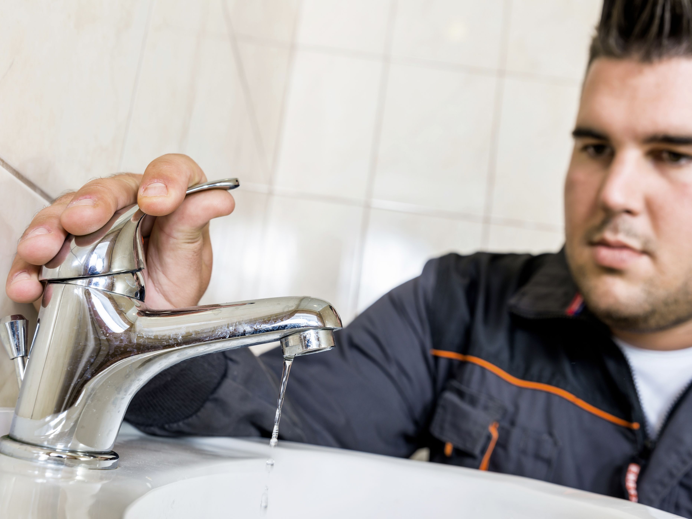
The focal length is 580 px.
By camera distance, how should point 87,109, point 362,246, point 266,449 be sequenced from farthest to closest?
point 362,246 → point 266,449 → point 87,109

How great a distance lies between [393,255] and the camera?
1.45 metres

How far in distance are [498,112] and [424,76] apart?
0.70ft

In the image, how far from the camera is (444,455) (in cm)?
80

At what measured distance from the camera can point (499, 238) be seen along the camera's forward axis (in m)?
1.45

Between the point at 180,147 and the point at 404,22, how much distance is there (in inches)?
43.2

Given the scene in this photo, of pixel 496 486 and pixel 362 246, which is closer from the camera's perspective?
pixel 496 486

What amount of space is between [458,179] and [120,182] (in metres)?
1.22

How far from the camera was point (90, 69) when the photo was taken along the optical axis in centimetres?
38

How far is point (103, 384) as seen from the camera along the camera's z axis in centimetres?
30

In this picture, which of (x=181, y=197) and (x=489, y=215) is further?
(x=489, y=215)

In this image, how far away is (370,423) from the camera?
0.76 m

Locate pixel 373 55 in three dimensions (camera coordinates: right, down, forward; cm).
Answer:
(7, -53, 151)

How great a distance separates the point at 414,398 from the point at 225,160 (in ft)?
1.45

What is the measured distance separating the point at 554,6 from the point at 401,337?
114 centimetres

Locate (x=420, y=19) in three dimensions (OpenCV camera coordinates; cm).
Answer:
(20, -63, 152)

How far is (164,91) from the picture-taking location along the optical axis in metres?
0.53

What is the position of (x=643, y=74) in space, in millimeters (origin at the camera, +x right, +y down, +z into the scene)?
(410, -254, 793)

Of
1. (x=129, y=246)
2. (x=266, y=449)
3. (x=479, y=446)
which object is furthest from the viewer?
(x=479, y=446)

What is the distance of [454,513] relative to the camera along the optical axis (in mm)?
421

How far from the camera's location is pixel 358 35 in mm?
1521

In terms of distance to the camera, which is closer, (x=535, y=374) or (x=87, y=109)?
(x=87, y=109)

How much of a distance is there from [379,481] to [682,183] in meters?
0.58
